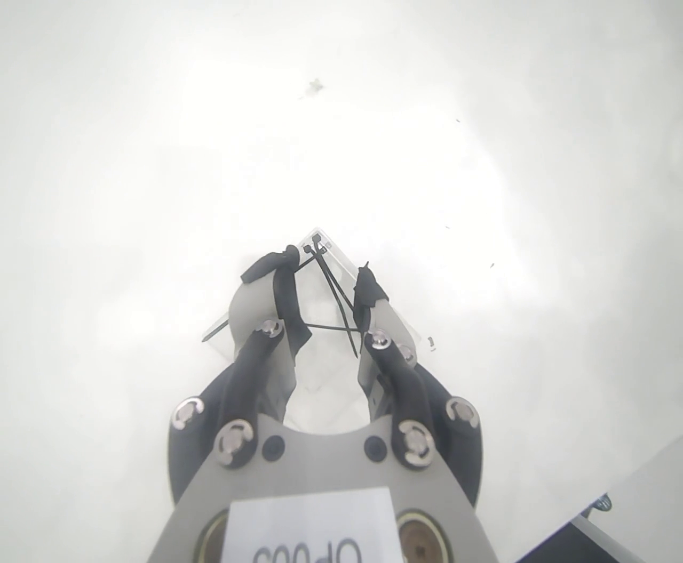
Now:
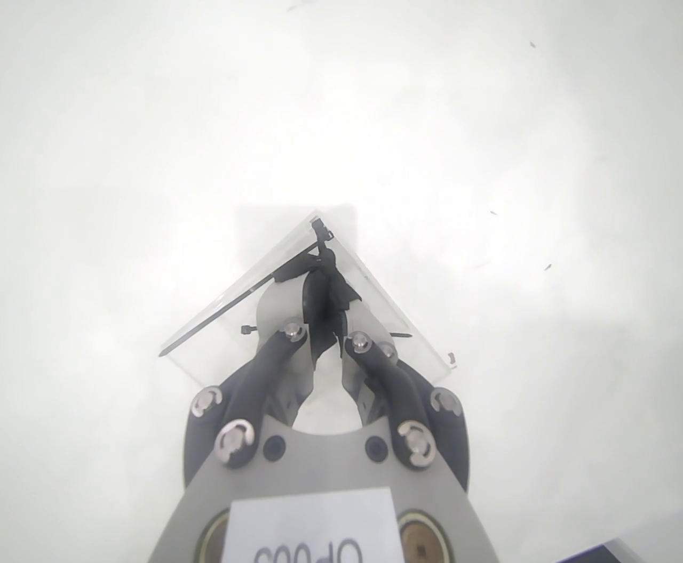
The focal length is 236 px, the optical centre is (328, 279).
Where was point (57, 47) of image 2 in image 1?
[132, 118]
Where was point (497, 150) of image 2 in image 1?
[444, 185]
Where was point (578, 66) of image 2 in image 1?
[489, 133]
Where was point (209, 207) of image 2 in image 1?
[238, 228]
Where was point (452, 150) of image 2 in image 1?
[414, 185]
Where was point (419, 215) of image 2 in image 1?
[395, 230]
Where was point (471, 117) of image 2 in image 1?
[424, 163]
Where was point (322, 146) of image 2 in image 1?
[323, 183]
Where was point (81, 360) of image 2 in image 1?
[115, 361]
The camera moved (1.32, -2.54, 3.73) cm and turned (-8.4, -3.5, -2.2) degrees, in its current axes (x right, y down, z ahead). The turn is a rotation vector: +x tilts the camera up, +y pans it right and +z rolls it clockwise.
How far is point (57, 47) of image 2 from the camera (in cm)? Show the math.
Match in image 1: (132, 118)
Lens distortion: small
Corrected for the turn = (132, 118) rotated by (8.4, 3.5, 2.2) degrees = (141, 63)
Parallax in x = 141 - 57 = 84 px
Pixels from centre = 141 - 328 = -187 px
Depth = (focal length × move right - pixels from centre × move ahead) / parallax = (236 × 1.32 - (-187) × 3.73) / 84 = (311.52 - (-697.51)) / 84 = 1009.03 / 84 = 12.0 cm
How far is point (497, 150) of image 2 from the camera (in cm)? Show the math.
Match in image 1: (444, 185)
Lens distortion: small
Corrected for the turn = (444, 185) rotated by (8.4, 3.5, 2.2) degrees = (477, 143)
Parallax in x = 477 - 497 = -20 px
Pixels from centre = 477 - 328 = 149 px
Depth = (focal length × move right - pixels from centre × move ahead) / parallax = (236 × 1.32 - 149 × 3.73) / (-20) = (311.52 - 555.77) / (-20) = -244.25 / (-20) = 12.2 cm
